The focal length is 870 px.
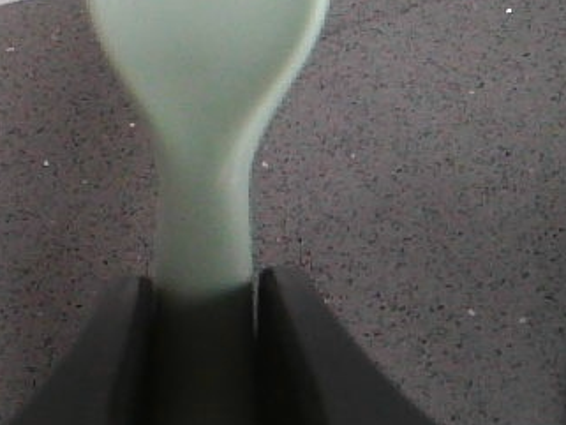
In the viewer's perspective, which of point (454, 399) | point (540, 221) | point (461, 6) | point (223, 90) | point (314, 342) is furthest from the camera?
point (461, 6)

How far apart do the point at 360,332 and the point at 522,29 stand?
208mm

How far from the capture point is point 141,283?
0.366 ft

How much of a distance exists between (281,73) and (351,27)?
40.0 centimetres

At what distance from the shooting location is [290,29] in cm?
12.1

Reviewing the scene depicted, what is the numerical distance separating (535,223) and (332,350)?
382 mm

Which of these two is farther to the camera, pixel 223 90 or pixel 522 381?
pixel 522 381

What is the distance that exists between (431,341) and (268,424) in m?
0.332

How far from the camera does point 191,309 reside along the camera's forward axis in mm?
113

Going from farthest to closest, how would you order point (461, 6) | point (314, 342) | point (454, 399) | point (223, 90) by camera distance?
point (461, 6) > point (454, 399) > point (223, 90) > point (314, 342)

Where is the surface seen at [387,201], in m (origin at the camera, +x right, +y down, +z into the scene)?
(0.054, -0.006, 0.461)

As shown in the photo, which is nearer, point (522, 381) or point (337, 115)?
point (522, 381)

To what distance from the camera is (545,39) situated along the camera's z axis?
1.671ft

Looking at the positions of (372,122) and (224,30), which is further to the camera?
(372,122)

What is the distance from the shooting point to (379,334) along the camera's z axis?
431mm

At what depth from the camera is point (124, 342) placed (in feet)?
0.313

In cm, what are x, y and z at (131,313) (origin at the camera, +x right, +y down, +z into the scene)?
(-1.8, 1.2, 10.2)

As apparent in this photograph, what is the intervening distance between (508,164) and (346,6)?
0.131m

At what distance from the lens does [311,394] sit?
8.8 cm

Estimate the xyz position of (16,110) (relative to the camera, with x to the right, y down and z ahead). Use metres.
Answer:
(-0.147, -0.056, 0.471)

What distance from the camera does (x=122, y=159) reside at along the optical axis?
18.23 inches

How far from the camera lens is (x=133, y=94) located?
121 mm
